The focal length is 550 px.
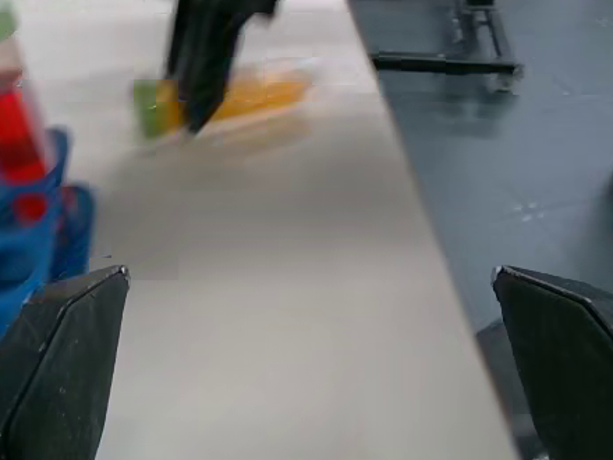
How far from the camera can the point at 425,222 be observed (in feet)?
0.975

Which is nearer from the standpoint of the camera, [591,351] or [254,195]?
[591,351]

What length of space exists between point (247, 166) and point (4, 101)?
14.2 cm

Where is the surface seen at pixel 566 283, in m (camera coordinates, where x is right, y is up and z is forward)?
(0.040, -0.008, 0.087)

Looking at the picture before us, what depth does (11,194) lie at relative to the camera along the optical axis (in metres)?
0.244

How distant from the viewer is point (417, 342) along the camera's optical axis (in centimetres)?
23.8

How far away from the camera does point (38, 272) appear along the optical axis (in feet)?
0.671

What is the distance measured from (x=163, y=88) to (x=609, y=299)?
0.291 m

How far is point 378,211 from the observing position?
11.97 inches

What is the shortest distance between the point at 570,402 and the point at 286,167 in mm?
265

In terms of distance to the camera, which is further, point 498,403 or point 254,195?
point 254,195

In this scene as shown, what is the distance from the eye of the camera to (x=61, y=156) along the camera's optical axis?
0.866 feet

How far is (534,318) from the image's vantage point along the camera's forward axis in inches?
3.54

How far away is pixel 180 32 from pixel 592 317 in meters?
0.290

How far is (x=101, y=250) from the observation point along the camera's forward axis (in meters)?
0.281

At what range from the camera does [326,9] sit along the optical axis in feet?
1.691

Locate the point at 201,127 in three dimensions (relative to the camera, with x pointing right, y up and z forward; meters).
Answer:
(-0.064, 0.062, 0.334)

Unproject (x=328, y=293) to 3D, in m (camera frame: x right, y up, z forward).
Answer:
(0.010, -0.030, 0.259)

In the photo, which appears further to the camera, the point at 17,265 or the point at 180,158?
the point at 180,158

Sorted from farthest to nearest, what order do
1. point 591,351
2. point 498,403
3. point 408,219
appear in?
point 408,219
point 498,403
point 591,351

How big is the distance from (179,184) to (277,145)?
0.069 meters

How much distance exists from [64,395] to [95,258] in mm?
223

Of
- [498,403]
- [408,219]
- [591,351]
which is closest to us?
[591,351]
